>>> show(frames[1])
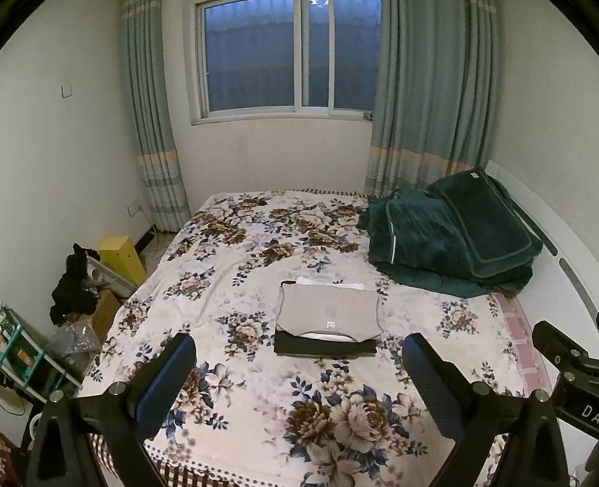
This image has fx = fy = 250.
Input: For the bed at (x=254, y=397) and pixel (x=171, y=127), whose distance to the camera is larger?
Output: pixel (x=171, y=127)
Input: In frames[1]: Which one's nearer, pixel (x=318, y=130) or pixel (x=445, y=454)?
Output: pixel (x=445, y=454)
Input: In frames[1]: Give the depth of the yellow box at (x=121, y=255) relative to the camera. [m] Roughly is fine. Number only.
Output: 1.5
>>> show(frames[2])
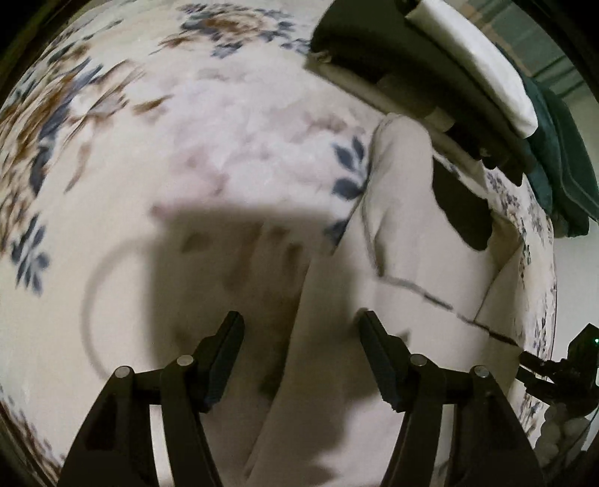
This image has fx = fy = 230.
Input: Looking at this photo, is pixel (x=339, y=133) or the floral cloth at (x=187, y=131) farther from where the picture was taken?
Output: pixel (x=339, y=133)
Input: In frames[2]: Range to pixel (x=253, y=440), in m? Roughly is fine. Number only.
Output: 0.1
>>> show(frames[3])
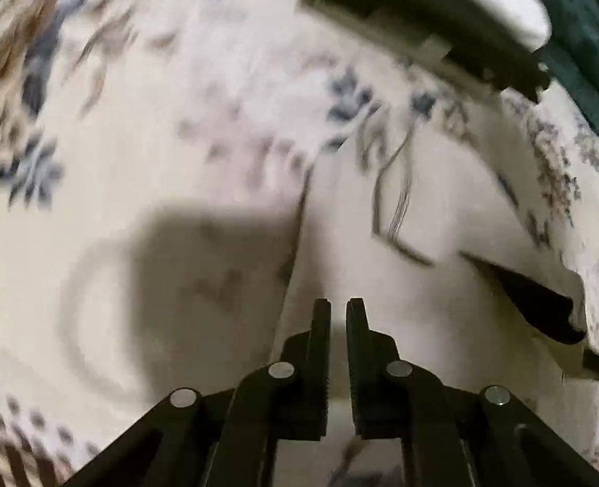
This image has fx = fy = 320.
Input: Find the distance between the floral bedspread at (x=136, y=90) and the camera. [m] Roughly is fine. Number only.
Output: 0.2
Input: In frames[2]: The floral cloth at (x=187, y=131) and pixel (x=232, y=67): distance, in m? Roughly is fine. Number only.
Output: 0.1
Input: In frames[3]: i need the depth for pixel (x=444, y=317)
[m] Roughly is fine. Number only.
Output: 0.2
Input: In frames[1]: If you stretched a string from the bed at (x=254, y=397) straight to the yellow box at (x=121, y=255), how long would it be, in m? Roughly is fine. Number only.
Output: 1.5
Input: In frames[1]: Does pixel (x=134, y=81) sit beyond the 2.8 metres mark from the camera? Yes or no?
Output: No
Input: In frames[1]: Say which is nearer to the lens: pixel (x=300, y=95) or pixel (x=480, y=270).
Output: pixel (x=480, y=270)
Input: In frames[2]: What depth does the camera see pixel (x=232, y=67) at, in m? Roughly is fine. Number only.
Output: 0.2
